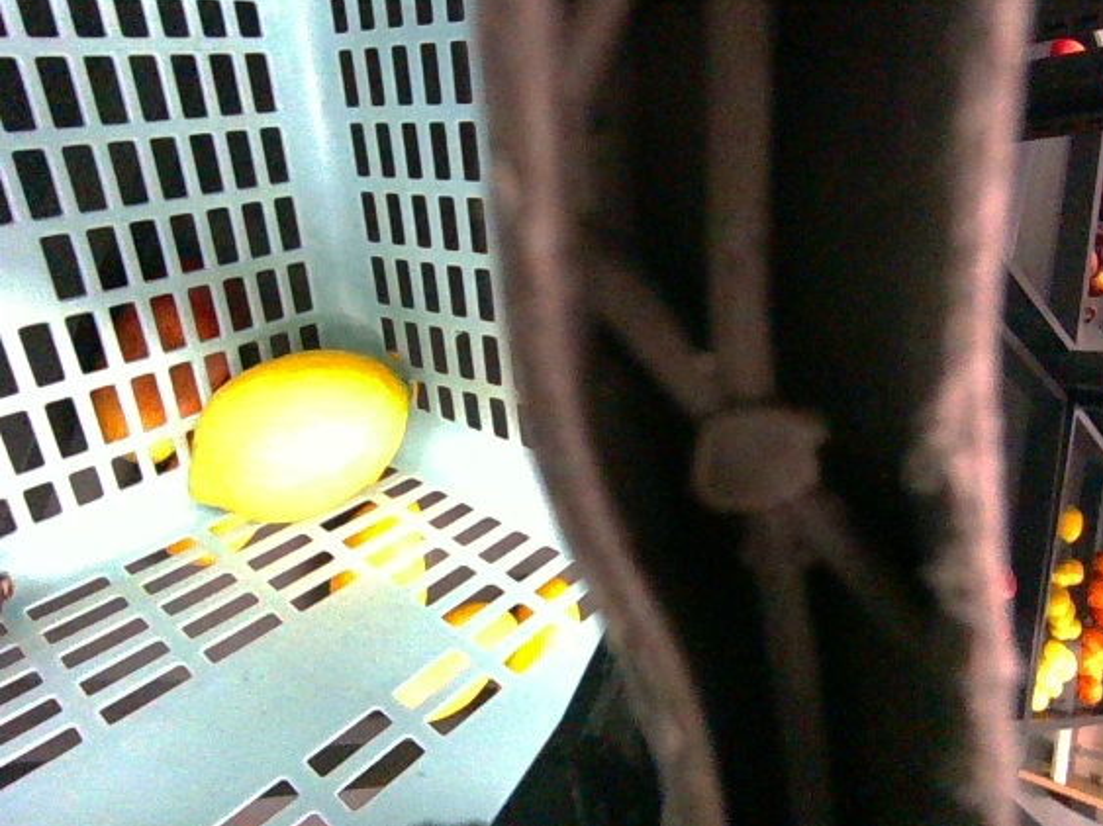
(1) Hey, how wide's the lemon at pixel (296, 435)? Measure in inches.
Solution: 3.1 inches
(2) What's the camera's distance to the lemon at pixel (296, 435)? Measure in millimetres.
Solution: 292 millimetres
